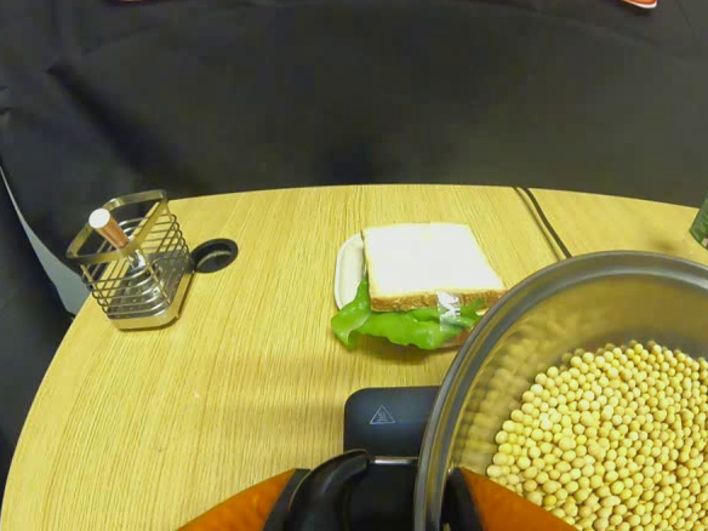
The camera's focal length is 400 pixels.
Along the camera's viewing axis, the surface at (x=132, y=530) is 16.6 centimetres out.
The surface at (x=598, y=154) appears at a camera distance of 50.1 centimetres.
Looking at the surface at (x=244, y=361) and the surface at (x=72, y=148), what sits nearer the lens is the surface at (x=244, y=361).
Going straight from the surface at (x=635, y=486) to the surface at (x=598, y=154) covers 56.4 centimetres.
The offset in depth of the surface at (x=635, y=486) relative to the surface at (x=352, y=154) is -43.7 centimetres.
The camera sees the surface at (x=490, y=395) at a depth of 15.8 centimetres.
